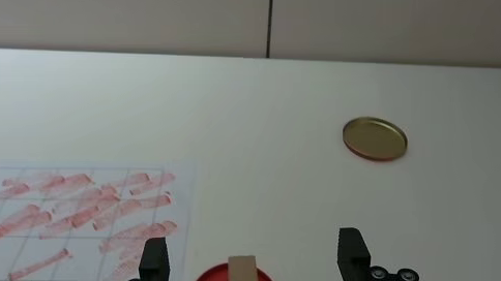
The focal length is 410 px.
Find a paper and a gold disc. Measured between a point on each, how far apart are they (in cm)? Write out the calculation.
Paper: at (17, 244), depth ≈ 32.2 cm
Gold disc: at (375, 139), depth ≈ 42.5 cm
Gap in the image plane ≈ 32.9 cm
Depth gap = 42.5 - 32.2 = 10.3 cm
Distance = √(gap in the image plane² + depth gap²) = √(32.9² + 10.3²) = 34.5 cm
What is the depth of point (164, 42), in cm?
52.9
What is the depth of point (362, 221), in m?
0.350
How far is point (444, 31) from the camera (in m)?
0.509
